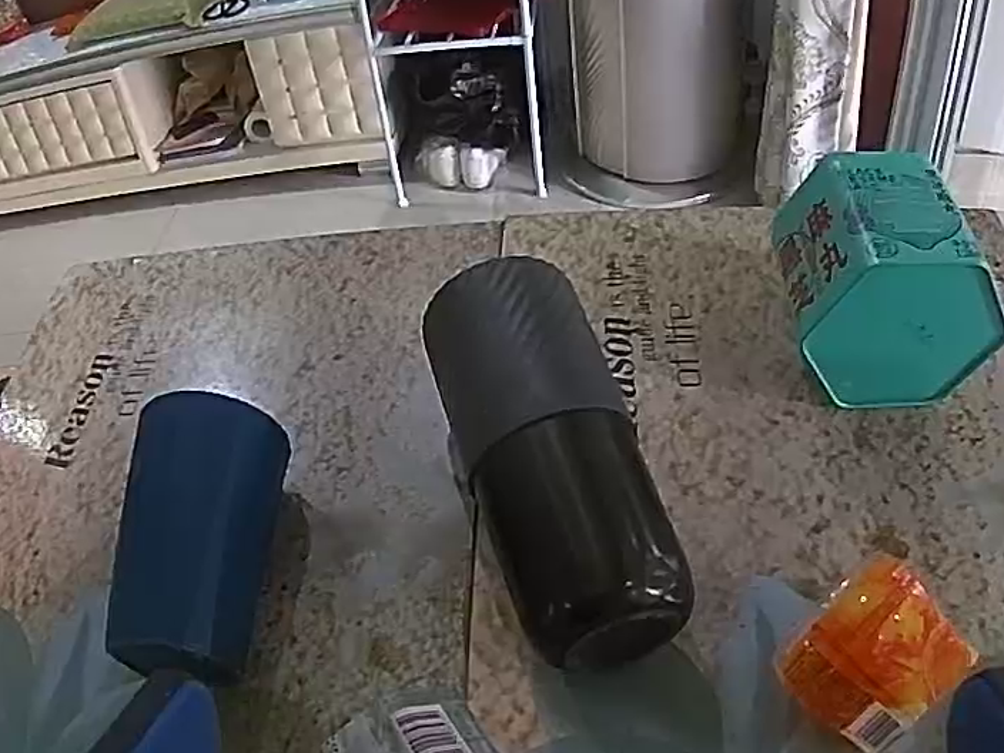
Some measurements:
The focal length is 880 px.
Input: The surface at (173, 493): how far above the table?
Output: 6.3 centimeters
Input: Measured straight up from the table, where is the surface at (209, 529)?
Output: 5.4 centimeters
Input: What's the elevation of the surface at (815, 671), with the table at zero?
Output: 4.8 centimeters
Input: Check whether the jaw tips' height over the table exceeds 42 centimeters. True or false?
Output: false
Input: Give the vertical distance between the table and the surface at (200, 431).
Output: 7.0 centimeters
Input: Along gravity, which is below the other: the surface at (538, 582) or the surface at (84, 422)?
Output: the surface at (84, 422)
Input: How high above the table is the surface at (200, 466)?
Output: 6.4 centimeters
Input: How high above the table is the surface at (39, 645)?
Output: 0.0 centimeters
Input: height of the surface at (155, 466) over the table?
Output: 6.6 centimeters
